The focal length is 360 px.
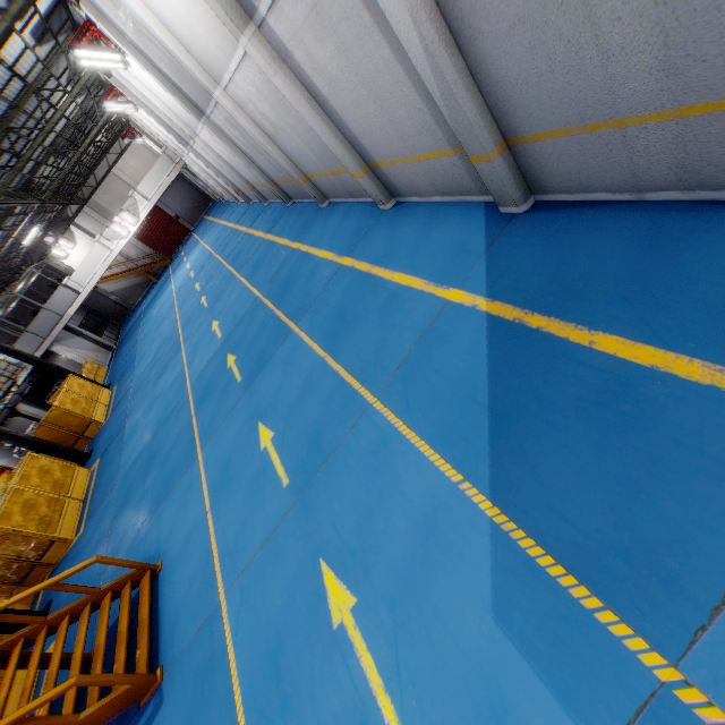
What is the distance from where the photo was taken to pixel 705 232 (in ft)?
11.7

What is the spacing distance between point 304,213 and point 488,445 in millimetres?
11813

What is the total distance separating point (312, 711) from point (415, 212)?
8077 mm

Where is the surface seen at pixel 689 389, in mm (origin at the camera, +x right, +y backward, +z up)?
(2736, -3035, -223)

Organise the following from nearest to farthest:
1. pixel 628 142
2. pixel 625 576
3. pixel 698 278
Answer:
pixel 625 576 → pixel 698 278 → pixel 628 142

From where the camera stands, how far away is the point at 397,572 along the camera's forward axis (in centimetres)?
396

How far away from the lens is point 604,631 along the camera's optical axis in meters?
2.66

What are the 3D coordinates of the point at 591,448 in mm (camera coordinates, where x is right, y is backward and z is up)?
(2089, -3301, -779)

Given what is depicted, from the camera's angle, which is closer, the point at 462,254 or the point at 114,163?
the point at 462,254

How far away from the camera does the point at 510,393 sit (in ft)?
13.5

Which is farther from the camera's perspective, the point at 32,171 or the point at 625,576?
the point at 32,171

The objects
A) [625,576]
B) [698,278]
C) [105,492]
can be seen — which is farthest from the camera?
[105,492]

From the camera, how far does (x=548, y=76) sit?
3686mm

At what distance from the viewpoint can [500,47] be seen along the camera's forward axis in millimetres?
3752

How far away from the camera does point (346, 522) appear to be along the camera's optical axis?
15.7 ft

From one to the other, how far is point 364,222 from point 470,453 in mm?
7012

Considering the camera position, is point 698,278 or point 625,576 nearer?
point 625,576

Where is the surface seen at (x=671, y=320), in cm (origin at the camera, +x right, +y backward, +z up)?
(289, -339, 40)

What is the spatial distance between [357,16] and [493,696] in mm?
7369

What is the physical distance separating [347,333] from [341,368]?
84cm

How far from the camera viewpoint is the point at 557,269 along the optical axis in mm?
4531

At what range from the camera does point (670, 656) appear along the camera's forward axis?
2.39 m

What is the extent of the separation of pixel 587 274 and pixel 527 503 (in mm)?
2697
